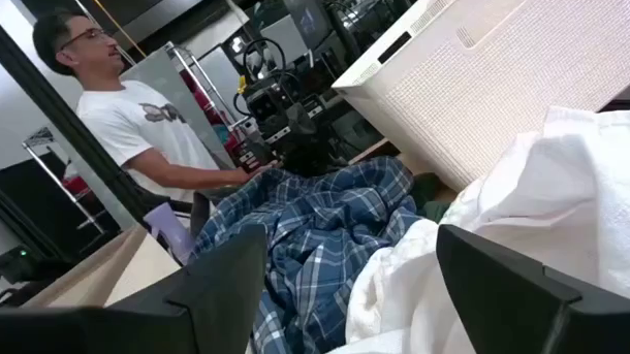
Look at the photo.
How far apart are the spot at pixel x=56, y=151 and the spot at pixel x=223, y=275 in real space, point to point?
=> 3.171 meters
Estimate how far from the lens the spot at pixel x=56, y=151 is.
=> 2.566 meters
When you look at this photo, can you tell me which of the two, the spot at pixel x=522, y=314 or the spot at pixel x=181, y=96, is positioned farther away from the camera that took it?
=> the spot at pixel x=181, y=96
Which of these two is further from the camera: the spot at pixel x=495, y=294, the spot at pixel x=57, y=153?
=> the spot at pixel x=57, y=153
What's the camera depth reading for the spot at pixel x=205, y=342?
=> 0.063 meters
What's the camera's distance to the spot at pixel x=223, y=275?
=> 0.072 meters
